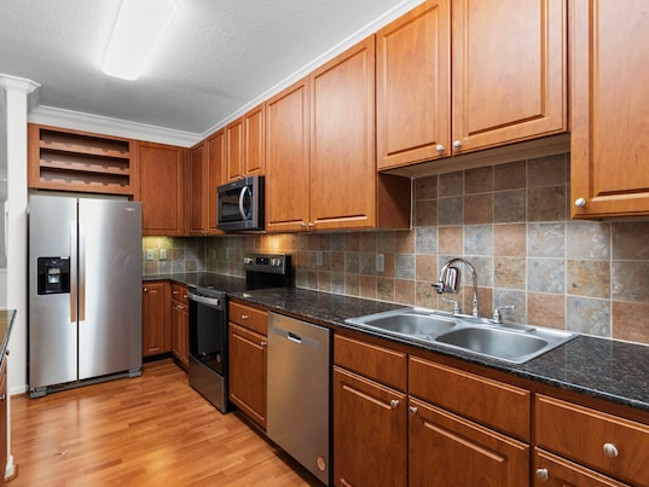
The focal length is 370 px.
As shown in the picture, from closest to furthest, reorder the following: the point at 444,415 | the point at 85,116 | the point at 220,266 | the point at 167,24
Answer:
the point at 444,415, the point at 167,24, the point at 85,116, the point at 220,266

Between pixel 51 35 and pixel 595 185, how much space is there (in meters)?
2.82

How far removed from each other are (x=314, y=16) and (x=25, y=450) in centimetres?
298

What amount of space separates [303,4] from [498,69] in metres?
1.08

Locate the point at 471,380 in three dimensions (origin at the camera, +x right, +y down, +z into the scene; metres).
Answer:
(0.48, 0.45, 1.19)

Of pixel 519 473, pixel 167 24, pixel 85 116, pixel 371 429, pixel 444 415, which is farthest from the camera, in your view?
pixel 85 116

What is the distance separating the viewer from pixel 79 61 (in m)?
2.47

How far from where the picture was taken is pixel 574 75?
1.17 meters

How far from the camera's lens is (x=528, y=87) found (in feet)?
4.25

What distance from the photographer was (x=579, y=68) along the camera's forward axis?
3.80ft

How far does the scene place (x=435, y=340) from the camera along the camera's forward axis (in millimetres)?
1503

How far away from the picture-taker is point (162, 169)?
3.88 metres

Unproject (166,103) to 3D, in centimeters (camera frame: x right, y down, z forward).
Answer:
(-137, -122, 324)

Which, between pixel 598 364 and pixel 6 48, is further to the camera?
pixel 6 48

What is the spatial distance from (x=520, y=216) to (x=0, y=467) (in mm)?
2412

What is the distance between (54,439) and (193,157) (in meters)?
2.70

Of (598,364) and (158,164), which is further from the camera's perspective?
(158,164)

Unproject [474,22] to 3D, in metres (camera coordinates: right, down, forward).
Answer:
(0.59, -0.87, 1.45)

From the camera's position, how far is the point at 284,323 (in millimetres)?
2029

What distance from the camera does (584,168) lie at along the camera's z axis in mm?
1159

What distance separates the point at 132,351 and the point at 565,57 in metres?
3.66

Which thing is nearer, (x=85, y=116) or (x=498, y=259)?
(x=498, y=259)

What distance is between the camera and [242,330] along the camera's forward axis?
245 centimetres
